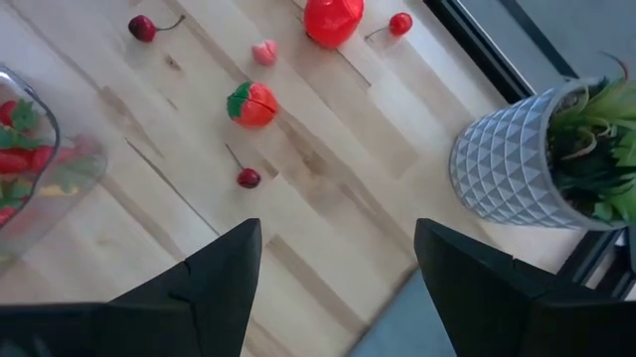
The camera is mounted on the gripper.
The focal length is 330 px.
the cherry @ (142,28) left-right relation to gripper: left
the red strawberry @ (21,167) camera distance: 26.8 centimeters
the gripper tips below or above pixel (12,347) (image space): above
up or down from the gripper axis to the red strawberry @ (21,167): down
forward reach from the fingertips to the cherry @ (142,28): 23.9 centimeters
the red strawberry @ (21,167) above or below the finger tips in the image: above
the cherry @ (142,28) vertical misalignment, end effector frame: up 8.1 centimeters
